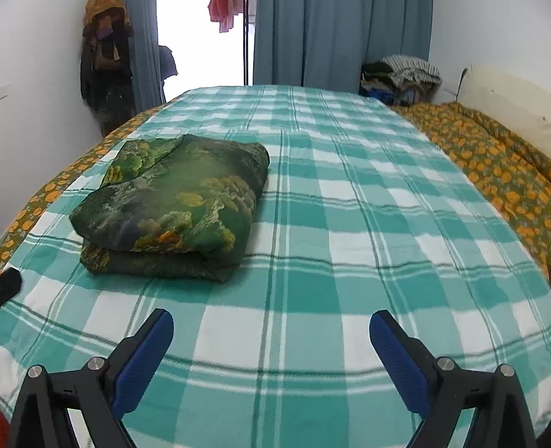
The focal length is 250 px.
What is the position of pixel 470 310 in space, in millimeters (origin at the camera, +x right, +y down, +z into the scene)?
(306, 128, 285)

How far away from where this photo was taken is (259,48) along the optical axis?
1858 millimetres

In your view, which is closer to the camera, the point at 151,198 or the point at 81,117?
the point at 151,198

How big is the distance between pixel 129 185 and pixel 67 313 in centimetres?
21.8

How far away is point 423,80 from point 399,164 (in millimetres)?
1762

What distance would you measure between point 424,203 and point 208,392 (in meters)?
0.573

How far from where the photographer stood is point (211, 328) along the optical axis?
0.893 feet

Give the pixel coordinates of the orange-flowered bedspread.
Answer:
[518,184]

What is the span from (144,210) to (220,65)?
2947mm

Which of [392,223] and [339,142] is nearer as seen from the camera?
[392,223]

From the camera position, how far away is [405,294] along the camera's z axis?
0.318 meters

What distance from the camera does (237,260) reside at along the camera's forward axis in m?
0.337

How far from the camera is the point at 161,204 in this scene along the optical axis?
32.0 cm

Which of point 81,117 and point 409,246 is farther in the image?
point 81,117

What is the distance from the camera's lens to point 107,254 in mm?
304

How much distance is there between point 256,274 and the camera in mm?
342

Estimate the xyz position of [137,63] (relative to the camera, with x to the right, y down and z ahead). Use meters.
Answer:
(-1.309, -1.571, 1.773)

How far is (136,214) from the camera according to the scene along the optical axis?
0.985 feet
